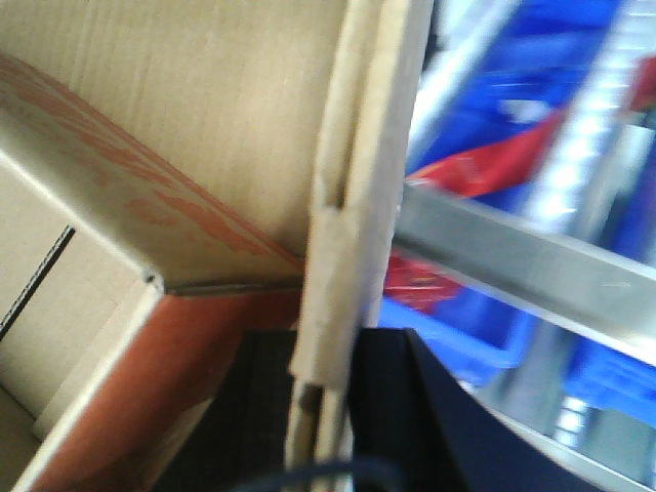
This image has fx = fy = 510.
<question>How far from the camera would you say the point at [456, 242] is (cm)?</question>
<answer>Around 35.8 cm.</answer>
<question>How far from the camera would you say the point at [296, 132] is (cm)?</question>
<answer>Around 24.6 cm.</answer>
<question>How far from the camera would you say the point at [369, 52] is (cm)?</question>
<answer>Around 8.4 cm.</answer>
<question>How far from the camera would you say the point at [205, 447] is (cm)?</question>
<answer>Around 7.3 cm.</answer>
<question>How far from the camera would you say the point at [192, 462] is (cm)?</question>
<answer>Around 7.0 cm.</answer>
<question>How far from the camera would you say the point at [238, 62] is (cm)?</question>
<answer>Around 25.4 cm.</answer>
